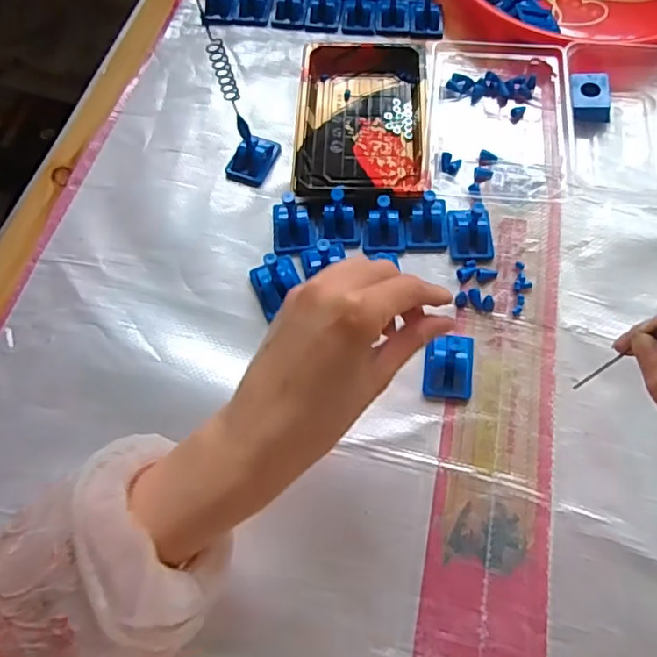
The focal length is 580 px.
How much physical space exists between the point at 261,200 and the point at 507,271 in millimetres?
210

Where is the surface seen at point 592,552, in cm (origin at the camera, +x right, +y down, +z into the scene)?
(16.5, 13.4, 37.7)

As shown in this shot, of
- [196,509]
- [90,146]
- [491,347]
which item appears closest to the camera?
[196,509]

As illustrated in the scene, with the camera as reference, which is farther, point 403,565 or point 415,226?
point 415,226

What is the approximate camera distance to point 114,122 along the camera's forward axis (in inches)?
20.48

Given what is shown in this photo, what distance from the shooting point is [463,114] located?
1.640 ft

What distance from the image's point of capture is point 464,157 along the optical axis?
48.1cm

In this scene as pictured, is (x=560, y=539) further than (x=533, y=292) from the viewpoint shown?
No

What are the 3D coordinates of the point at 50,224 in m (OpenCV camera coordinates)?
(-0.221, -0.088, 0.482)

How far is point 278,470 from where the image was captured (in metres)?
0.300

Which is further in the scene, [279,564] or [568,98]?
[568,98]

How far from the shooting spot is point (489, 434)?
40.1 centimetres

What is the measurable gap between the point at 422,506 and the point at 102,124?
416 mm

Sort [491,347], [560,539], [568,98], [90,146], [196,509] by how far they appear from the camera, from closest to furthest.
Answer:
[196,509] < [560,539] < [491,347] < [568,98] < [90,146]

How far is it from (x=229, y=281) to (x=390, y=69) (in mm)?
248

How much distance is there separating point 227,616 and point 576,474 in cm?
23.4

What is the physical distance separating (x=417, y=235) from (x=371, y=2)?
276 mm

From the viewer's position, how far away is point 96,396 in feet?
1.405

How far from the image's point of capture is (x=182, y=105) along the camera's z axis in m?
0.520

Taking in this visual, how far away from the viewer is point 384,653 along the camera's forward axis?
0.370 meters

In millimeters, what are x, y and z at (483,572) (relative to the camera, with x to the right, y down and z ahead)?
(96, 141, 374)

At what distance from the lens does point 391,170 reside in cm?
47.5

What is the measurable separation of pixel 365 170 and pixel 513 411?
226 millimetres
